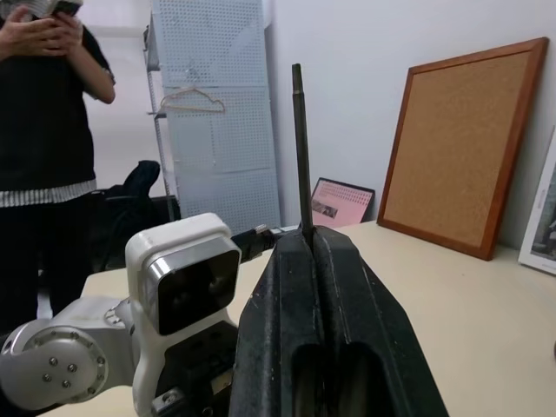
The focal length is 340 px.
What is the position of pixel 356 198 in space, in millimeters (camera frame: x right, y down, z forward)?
(287, -38, 1215)

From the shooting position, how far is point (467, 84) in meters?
0.75

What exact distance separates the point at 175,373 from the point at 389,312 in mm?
148

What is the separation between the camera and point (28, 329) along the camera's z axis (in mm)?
226

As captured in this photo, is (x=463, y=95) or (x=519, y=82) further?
(x=463, y=95)

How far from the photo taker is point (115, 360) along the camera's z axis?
238 mm

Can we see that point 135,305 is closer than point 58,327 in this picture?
Yes

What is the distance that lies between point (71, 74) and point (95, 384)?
1.03 m

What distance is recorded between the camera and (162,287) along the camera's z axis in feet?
0.51

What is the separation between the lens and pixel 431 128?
0.83 metres

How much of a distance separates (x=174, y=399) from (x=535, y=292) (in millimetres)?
603

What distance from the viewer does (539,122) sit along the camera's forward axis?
2.134 feet

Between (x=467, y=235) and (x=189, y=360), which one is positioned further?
(x=467, y=235)

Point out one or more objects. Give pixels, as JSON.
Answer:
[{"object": "person", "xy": [43, 129]}]

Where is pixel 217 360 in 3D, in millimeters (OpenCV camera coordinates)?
(-30, 78, 176)

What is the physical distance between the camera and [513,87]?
26.00 inches

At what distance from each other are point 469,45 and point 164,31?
132.6 cm

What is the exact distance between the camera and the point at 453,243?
730 millimetres
